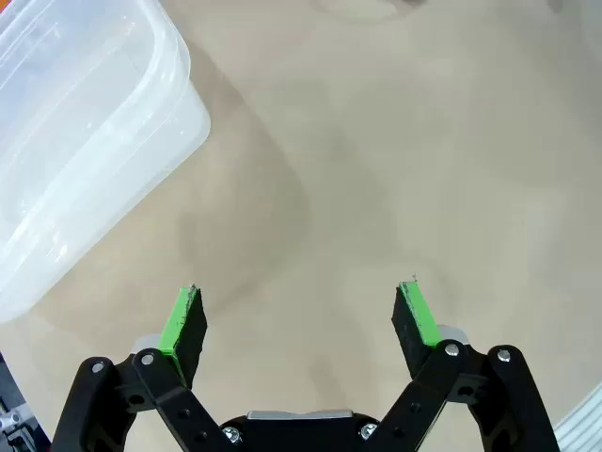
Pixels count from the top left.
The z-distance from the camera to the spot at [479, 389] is 9.3 centimetres.
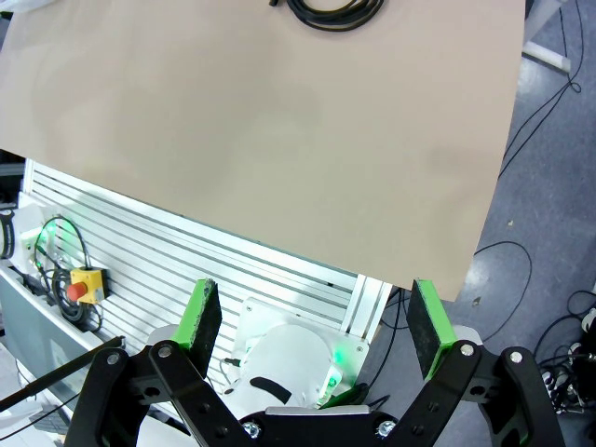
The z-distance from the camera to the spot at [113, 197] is 67.5 centimetres.
